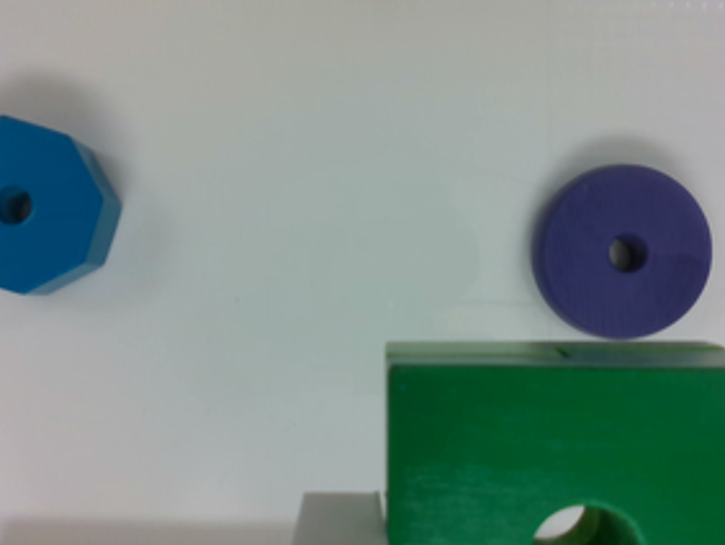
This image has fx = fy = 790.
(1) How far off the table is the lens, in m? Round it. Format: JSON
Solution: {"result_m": 0.36}
